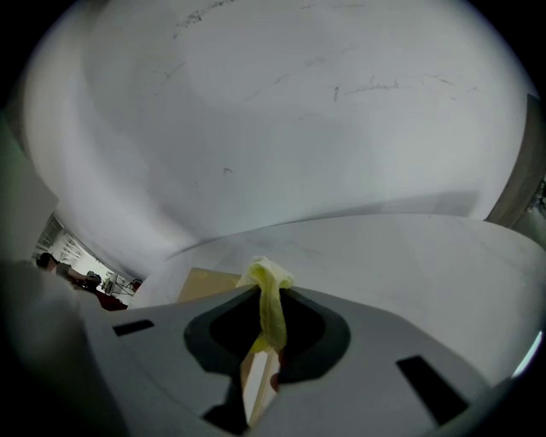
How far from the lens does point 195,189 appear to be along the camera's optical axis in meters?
0.190

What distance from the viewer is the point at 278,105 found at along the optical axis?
108 millimetres

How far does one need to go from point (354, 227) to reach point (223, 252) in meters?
0.235

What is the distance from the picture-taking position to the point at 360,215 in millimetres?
178

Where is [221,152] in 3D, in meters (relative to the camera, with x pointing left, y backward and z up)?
(0.065, -0.148, 0.086)

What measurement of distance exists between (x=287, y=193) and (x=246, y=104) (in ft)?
0.406

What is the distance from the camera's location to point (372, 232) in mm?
151

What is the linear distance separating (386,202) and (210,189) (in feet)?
0.962

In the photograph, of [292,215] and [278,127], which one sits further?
[292,215]

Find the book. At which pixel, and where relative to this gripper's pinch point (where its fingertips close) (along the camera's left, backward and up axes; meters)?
(205, 281), offset (0.085, -0.048, -0.031)

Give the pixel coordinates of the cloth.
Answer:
[271, 308]

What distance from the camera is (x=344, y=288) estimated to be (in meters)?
0.124

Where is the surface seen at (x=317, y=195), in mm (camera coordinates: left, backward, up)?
(-67, -182, 36)

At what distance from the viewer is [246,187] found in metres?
0.183

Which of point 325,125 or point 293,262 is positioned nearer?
point 325,125

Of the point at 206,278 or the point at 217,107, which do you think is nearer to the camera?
the point at 217,107

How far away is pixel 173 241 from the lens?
30.8 cm

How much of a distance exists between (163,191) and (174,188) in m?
0.033

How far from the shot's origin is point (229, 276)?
0.141 metres
